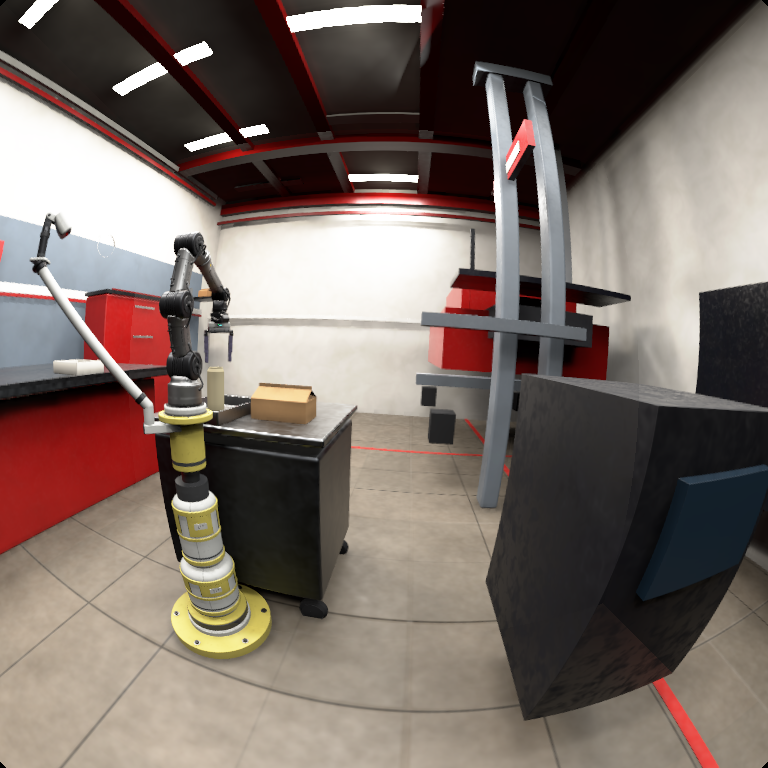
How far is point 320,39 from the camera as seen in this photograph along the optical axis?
1.714 meters

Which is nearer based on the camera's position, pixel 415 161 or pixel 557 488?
pixel 557 488

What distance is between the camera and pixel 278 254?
535.0 cm

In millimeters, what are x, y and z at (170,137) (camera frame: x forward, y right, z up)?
(2866, -2953, 3409)

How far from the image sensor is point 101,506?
149.1 centimetres

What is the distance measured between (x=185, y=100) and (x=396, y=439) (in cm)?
499.9

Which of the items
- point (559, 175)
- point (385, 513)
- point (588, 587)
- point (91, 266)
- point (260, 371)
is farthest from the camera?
point (260, 371)

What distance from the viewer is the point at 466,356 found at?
278.8 cm

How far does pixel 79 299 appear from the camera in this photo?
96.84 inches

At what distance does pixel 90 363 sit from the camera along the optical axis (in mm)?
1433

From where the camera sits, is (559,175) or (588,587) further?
(559,175)

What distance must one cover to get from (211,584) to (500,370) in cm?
197.1

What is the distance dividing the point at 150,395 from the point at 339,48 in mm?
3568

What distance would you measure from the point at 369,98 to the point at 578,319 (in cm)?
324.9

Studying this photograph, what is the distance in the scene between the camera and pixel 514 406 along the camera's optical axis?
15.892 ft

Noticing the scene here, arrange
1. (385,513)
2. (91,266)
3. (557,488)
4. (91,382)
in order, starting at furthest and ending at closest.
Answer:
(91,266) > (385,513) > (91,382) > (557,488)

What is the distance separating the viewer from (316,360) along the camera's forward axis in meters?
5.490

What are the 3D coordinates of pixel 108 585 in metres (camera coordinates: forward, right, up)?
(0.898, -1.268, -0.927)

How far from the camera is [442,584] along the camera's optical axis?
4.417 feet

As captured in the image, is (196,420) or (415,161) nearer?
(196,420)

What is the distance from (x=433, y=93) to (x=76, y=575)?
4749 millimetres

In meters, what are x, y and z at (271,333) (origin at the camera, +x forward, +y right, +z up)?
(5.505, -2.006, 0.900)

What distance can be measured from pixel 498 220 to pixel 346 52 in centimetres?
231.0
